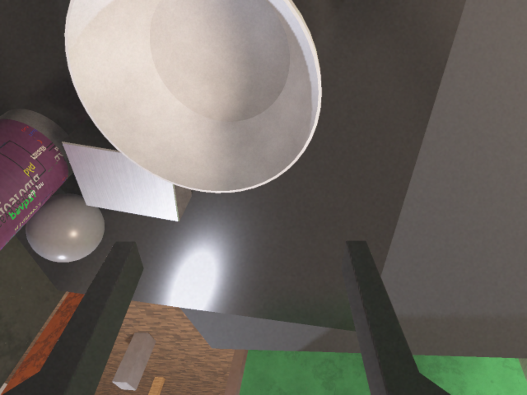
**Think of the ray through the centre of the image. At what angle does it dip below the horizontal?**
About 47°

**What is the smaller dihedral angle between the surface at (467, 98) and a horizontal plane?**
About 0°

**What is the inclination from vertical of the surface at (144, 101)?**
About 26°

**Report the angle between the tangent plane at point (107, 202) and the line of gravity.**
About 90°

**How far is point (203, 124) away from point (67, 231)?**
About 141mm

